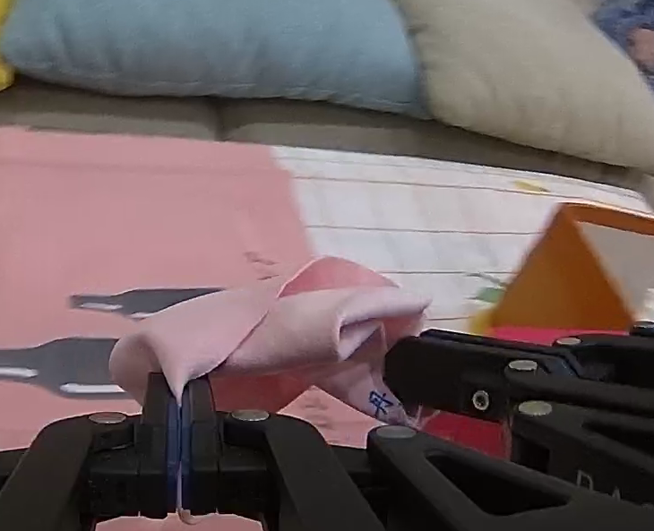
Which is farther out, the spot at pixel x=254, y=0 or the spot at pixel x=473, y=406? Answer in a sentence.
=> In terms of distance to the camera, between the spot at pixel x=254, y=0 and the spot at pixel x=473, y=406 the larger belongs to the spot at pixel x=254, y=0.
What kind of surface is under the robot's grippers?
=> A printed pink and white tablecloth
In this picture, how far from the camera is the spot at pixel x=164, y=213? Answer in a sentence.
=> Measured from the camera, the spot at pixel x=164, y=213 is 47.7 cm away.
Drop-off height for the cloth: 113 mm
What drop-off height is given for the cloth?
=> The drop-off height given for the cloth is 113 mm.
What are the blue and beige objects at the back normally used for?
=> Resting or leaning on comfortably
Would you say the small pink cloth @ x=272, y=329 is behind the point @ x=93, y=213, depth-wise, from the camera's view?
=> No.
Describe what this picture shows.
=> Two black robot grippers are handling a folded pink cloth over a patterned pink and white surface, with cushions on a sofa behind.
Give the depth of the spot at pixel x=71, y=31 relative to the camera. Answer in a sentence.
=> As far as I can tell, the spot at pixel x=71, y=31 is 51.3 cm from the camera.
